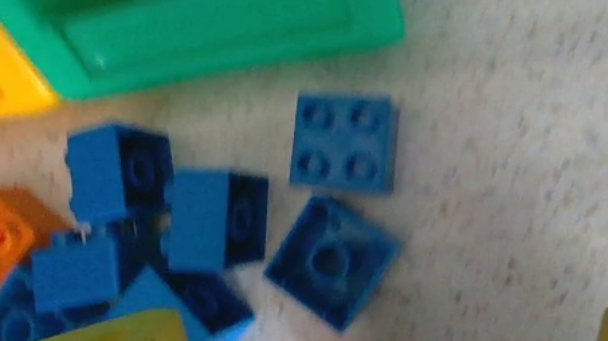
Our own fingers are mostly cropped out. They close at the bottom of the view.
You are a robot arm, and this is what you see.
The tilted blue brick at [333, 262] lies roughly 7.6 centimeters from the fingertips.
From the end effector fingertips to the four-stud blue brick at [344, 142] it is 8.5 centimeters.
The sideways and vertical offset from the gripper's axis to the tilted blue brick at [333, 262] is 1.7 centimeters to the left and 3.7 centimeters down.
